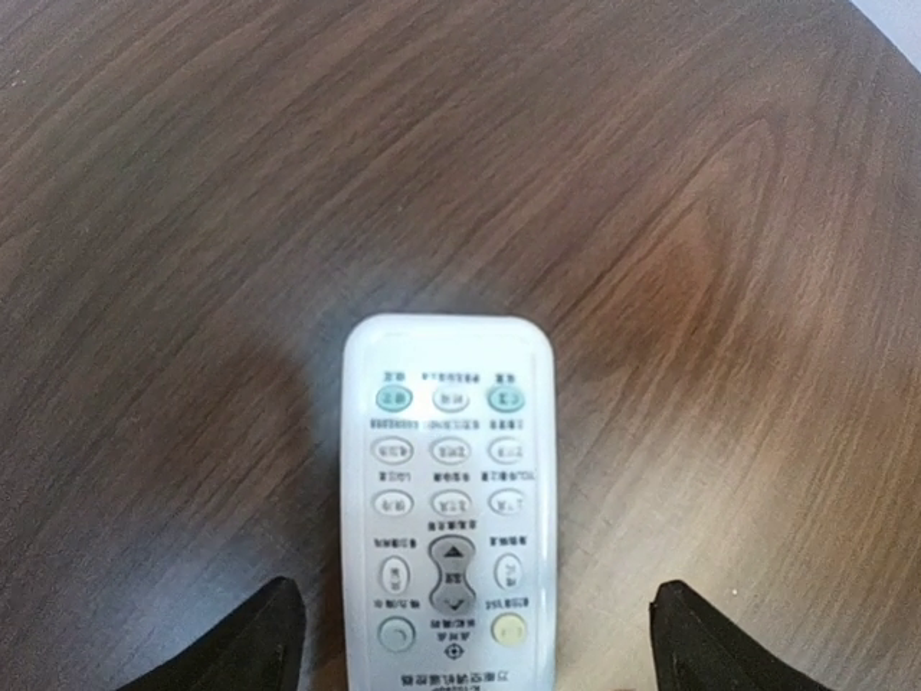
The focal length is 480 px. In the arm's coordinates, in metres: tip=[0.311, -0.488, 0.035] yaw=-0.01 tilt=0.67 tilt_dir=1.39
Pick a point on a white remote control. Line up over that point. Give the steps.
White remote control: at (449, 411)
Where the gripper would land: (475, 606)
Offset right in the image ≈ -0.005 m
Offset up in the image ≈ 0.044 m
Image right, in the arm's axes = (cos(yaw), sin(yaw)) = (cos(-0.01), sin(-0.01)) = (1.000, -0.010)
Image up, in the arm's axes = (-sin(yaw), cos(yaw)) = (0.010, 1.000)
Move = offset right × image right + offset up × image up = -0.005 × (1.000, -0.010) + 0.044 × (0.010, 1.000) = (-0.005, 0.044) m
New position = tip + move = (0.311, -0.488) + (-0.005, 0.044) = (0.306, -0.444) m
Length of the move = √((-0.005)² + 0.044²) = 0.044 m
Lined up before moving (within 0.02 m)? 0.044 ≥ 0.02, so no
